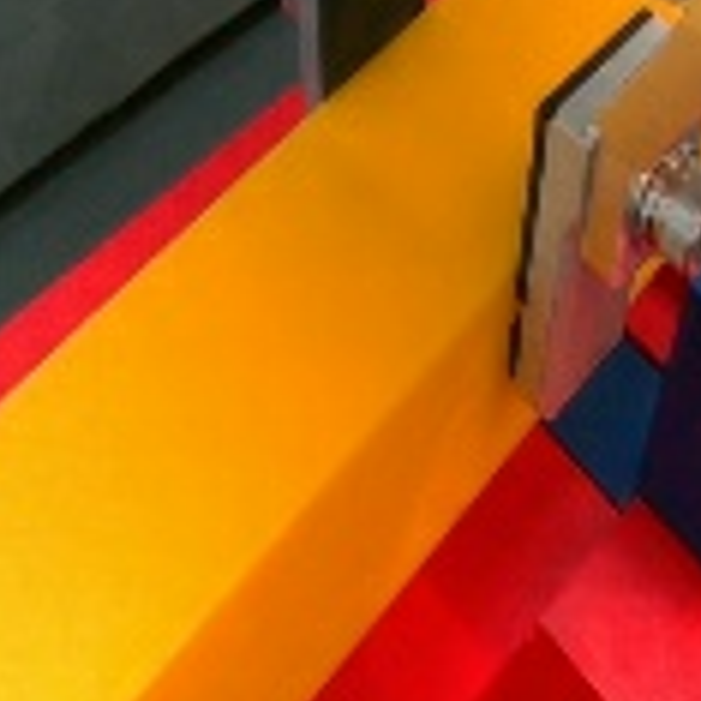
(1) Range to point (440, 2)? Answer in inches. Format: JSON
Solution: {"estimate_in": 5.8}
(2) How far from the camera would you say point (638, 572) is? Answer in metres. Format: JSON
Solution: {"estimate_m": 0.202}
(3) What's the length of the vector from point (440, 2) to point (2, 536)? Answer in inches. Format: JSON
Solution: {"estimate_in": 3.5}
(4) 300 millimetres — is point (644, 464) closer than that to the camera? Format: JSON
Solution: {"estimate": true}
